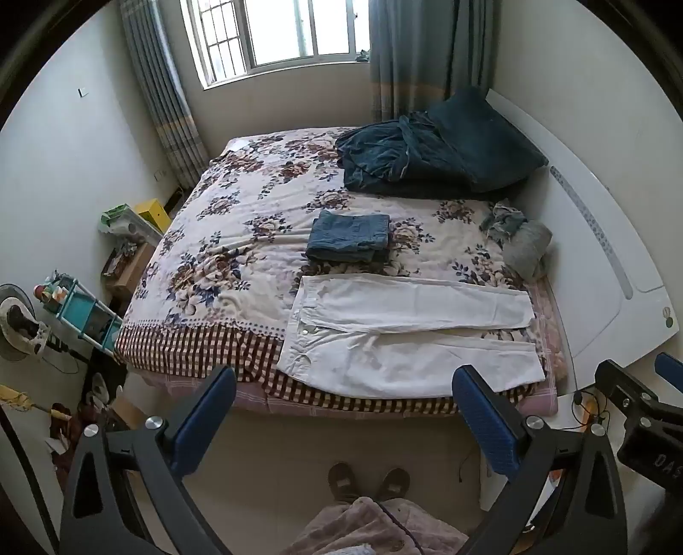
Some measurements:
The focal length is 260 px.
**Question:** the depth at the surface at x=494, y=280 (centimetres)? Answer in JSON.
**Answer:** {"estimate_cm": 89.5}

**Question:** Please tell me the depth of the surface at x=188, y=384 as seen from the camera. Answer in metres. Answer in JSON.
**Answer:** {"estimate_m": 0.775}

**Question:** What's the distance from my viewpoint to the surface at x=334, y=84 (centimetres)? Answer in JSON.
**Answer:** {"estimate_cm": 153.4}

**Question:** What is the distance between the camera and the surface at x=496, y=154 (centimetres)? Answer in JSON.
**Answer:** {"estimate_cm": 96.1}

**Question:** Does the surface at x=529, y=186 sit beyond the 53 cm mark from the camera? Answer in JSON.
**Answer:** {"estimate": true}

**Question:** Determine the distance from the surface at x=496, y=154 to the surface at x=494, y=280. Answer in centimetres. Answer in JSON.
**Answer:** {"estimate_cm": 61.8}

